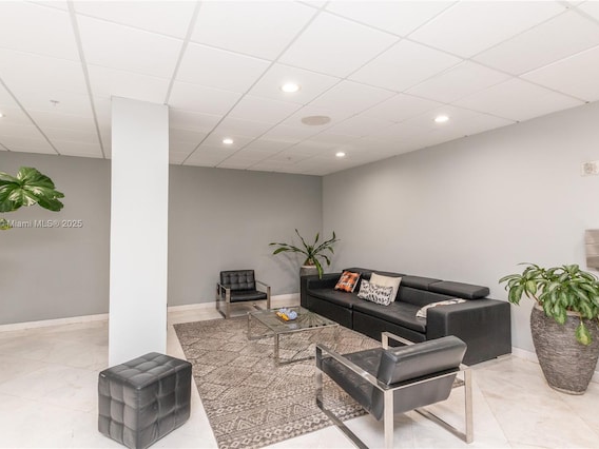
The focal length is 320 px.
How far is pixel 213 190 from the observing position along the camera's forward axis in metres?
6.37

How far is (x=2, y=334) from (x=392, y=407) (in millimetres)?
5640

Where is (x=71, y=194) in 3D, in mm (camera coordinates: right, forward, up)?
(-3829, 5226, 504)

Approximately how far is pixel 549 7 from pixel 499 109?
1.71 m

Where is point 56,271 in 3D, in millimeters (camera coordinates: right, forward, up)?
(-4005, 5124, -772)

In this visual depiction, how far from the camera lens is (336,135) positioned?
4384 millimetres

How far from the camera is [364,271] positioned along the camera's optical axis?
19.3ft

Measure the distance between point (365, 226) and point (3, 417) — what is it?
18.1ft

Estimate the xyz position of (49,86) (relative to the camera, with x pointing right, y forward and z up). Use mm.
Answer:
(-2198, 2727, 1206)

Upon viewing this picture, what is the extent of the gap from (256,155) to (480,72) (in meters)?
3.54

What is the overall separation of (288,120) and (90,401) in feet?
11.3

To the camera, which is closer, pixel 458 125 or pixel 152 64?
pixel 152 64

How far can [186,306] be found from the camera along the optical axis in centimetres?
606

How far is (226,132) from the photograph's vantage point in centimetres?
414

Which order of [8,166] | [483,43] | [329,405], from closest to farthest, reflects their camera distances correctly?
[483,43] < [329,405] < [8,166]

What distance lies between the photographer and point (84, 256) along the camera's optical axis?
5328 millimetres

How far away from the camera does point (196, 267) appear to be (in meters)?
6.19

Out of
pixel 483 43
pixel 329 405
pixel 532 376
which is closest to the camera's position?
pixel 483 43

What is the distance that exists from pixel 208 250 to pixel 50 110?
3.59 meters

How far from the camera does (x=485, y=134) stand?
14.2ft

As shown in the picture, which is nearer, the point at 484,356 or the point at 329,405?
the point at 329,405

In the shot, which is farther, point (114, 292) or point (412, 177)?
point (412, 177)

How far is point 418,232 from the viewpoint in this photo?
5248mm
